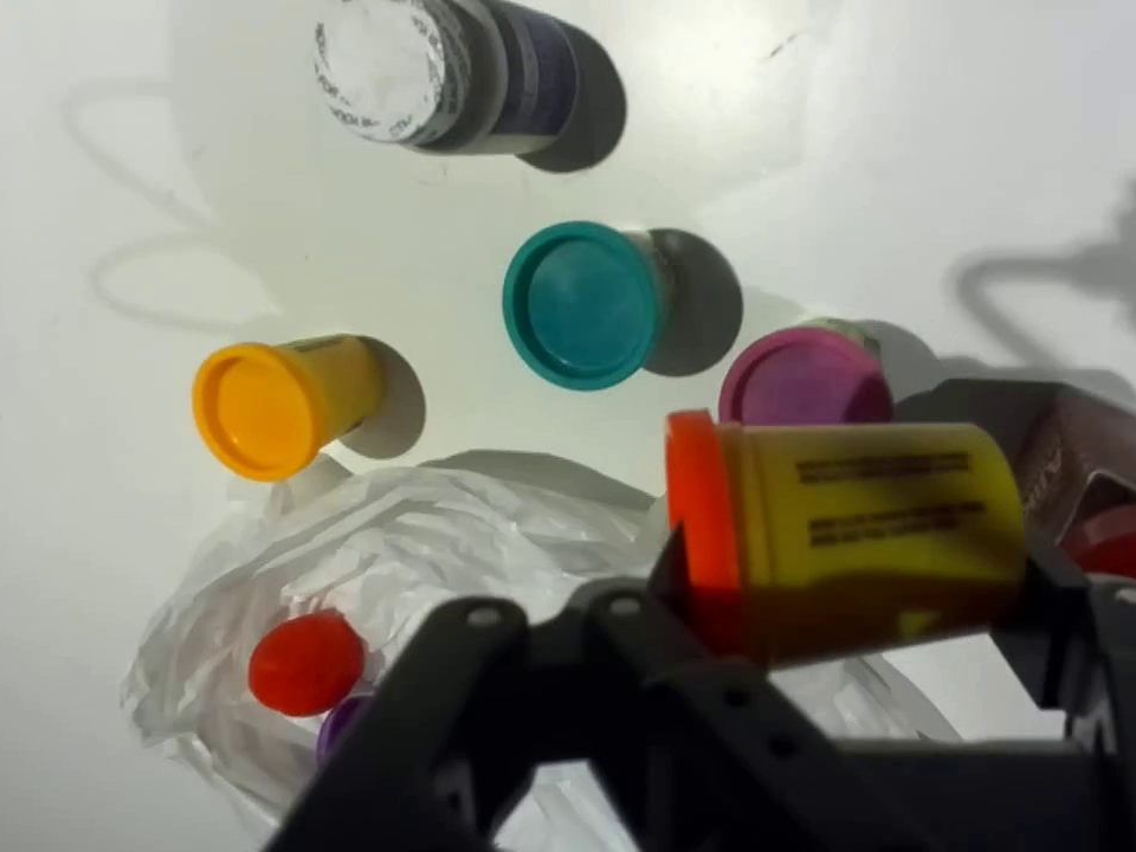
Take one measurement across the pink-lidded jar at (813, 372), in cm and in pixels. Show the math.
True span ≈ 4.5 cm
Opposite edges: (725, 375), (883, 371)
Span in pixels = √((883 - 725)² + (375 - 371)²) = 158 px
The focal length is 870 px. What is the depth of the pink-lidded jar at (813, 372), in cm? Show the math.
Depth = focal length · true span / span in pixels = 870 · 4.5 / 158 = 24.8 cm
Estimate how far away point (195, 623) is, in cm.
35.6
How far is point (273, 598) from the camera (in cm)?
38.0
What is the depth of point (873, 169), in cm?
27.8
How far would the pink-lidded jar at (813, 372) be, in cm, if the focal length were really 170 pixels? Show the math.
Depth = focal length · true span / span in pixels = 170 · 4.5 / 158 = 4.8 cm
